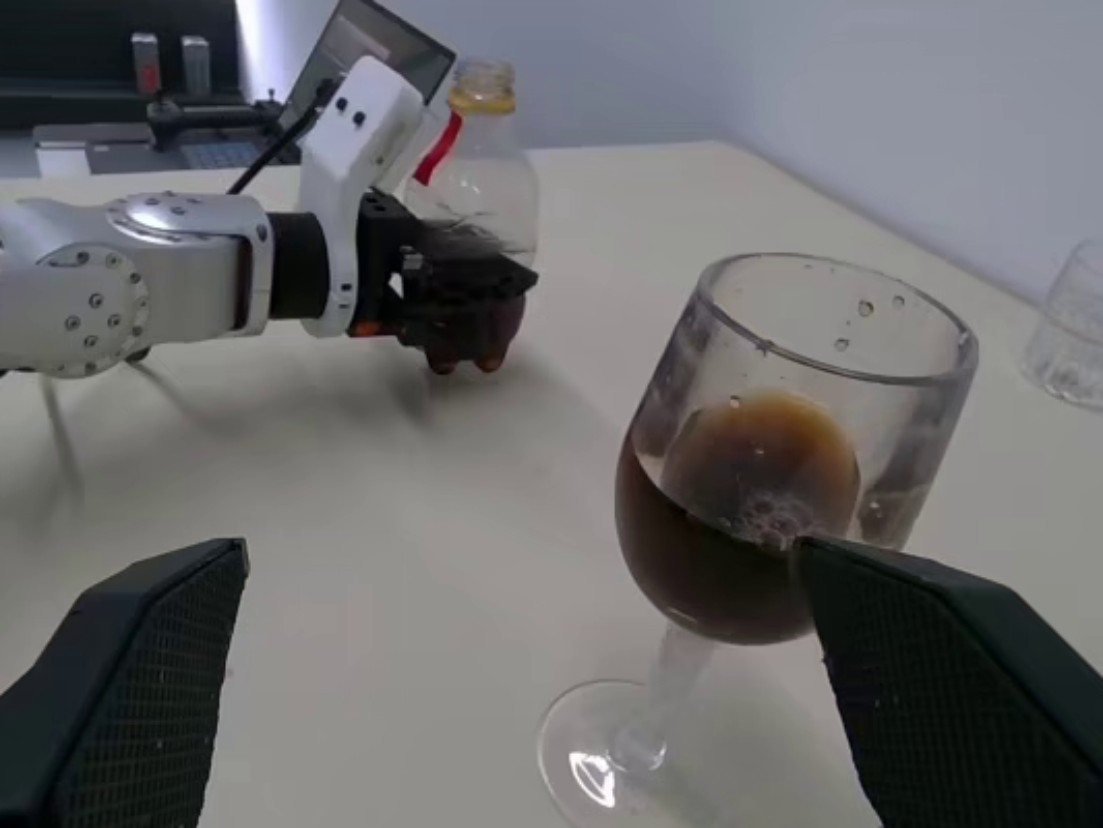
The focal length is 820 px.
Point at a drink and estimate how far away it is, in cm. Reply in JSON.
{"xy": [777, 485], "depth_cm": 17.1}
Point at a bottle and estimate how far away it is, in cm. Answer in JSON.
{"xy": [474, 179], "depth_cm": 39.6}
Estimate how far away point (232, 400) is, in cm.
42.0
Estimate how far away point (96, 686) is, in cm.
6.6
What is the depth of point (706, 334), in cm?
17.6
